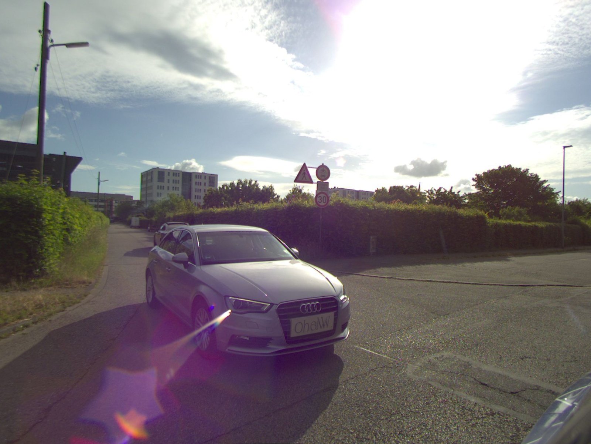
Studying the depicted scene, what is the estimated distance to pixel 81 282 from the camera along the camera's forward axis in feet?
26.3

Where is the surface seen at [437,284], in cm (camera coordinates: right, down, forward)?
(350, 148, 930)

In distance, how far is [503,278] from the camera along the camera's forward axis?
1070 cm

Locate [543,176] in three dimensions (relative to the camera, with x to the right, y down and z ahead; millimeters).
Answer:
(31245, -5535, 48421)

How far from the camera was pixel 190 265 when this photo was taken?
446 cm

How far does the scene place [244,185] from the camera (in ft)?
97.0

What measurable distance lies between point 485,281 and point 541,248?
873 inches

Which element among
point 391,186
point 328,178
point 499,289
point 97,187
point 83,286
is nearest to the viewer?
point 83,286

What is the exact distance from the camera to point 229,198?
3150 centimetres

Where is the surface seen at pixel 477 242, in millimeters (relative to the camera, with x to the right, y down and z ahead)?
(10349, 1137, 21640)

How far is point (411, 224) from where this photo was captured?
17.3 m

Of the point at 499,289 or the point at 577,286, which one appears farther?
the point at 577,286

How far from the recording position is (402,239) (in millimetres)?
16860

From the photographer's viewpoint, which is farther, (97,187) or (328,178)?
(97,187)

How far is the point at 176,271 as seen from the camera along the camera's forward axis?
4960 millimetres

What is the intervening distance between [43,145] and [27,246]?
5.53 m

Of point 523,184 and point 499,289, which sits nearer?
point 499,289

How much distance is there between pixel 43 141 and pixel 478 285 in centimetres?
1341

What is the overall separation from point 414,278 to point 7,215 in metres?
9.70

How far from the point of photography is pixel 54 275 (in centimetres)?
777

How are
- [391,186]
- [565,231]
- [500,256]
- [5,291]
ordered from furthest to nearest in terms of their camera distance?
[391,186] > [565,231] > [500,256] > [5,291]

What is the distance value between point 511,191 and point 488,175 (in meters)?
3.91

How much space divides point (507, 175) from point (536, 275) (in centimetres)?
4173
